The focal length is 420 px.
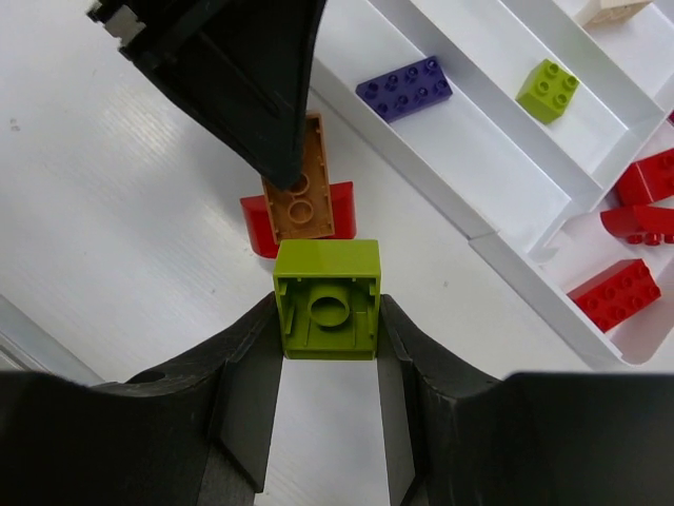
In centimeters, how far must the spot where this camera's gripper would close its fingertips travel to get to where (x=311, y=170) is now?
7.7

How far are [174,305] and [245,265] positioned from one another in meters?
0.05

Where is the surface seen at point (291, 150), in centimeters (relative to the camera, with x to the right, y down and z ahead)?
(-2.4, -4.4, 18.2)

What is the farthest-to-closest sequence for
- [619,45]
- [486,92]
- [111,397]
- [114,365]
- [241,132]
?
[619,45], [486,92], [114,365], [241,132], [111,397]

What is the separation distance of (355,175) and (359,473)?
0.20 metres

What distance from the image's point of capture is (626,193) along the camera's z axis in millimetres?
297

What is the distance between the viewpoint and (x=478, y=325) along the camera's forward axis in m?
0.30

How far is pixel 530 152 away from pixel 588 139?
0.05 meters

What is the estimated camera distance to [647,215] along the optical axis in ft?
0.95

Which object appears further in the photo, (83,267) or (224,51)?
(83,267)

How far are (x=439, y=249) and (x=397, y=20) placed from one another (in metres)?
0.17

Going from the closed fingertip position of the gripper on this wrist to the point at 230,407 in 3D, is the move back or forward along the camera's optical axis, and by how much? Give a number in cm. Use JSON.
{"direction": "back", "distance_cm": 7.1}

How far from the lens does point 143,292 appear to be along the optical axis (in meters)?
0.27

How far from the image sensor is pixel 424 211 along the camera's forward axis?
30.0cm

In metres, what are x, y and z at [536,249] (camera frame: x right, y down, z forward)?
(0.140, 0.000, 0.302)

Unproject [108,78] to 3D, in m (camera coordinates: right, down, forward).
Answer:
(-0.160, -0.115, 0.275)

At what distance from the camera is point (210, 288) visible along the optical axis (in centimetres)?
27.4

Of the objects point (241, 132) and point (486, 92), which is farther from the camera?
point (486, 92)

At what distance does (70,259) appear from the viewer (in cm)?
26.3

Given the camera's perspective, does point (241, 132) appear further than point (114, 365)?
No

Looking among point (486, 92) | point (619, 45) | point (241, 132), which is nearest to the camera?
point (241, 132)

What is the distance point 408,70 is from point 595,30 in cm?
17.1

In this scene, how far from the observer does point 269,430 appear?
11.7 cm

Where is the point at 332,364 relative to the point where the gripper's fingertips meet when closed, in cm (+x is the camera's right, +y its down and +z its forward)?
(-0.4, 5.9, 13.2)

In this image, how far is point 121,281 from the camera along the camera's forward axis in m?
0.27

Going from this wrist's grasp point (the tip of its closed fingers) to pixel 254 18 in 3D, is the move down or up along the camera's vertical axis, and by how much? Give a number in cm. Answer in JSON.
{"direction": "up", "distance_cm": 10.0}

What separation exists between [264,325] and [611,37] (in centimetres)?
37.8
